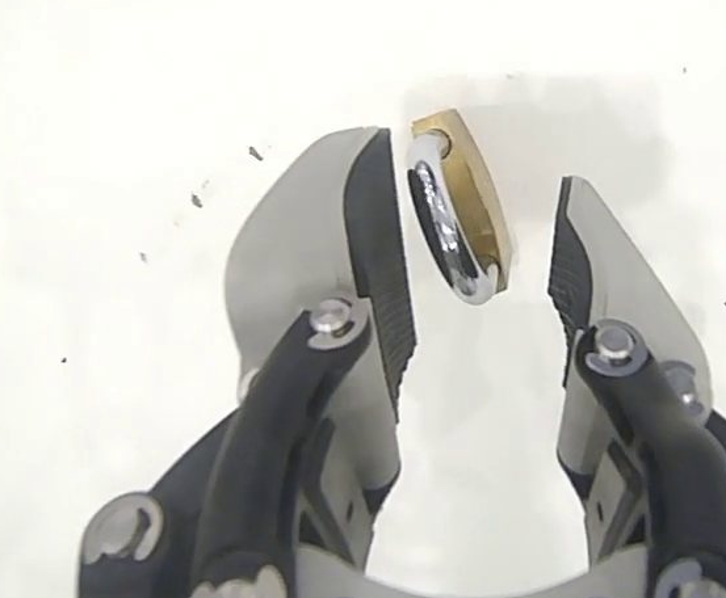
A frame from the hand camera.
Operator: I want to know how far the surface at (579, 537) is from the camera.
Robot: 19.9 centimetres.
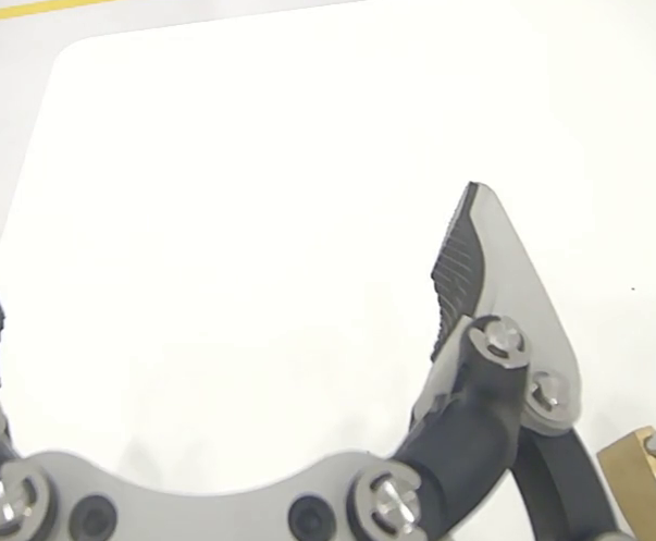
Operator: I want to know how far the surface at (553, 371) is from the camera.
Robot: 9.8 centimetres.
